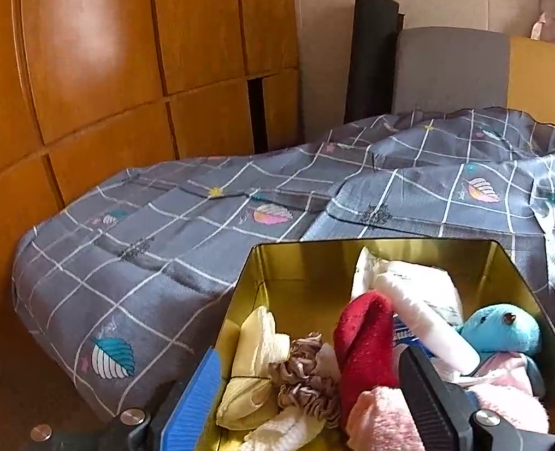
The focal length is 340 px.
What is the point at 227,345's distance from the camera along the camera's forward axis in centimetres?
26.6

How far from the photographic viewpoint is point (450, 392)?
76mm

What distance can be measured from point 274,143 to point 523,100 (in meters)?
0.946

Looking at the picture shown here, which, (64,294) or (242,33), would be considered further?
(242,33)

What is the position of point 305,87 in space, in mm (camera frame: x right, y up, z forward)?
(117, 650, 1483)

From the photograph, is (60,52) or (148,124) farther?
(148,124)

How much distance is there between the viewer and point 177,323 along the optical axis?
34.6cm

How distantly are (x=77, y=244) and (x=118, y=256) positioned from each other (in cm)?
12.4

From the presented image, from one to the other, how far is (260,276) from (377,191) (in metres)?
0.259

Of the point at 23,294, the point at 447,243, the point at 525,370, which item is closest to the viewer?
the point at 525,370

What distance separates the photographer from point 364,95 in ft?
3.729

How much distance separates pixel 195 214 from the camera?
56.7cm

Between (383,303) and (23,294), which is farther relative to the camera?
(23,294)

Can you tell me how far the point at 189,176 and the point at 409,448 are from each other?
687 mm

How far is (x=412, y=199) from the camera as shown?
51.1 cm

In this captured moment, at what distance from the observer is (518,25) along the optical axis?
33.19 inches

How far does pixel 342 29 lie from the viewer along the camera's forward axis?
1256 millimetres

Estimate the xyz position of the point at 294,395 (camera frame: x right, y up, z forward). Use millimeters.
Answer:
(10, -114, 206)

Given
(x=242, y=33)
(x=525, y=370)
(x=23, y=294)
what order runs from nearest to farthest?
(x=525, y=370) → (x=23, y=294) → (x=242, y=33)

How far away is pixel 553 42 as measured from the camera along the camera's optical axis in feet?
2.477

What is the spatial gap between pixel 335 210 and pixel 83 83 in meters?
0.666

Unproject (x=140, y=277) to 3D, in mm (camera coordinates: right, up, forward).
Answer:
(-185, -66, 421)

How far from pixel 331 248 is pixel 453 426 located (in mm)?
294
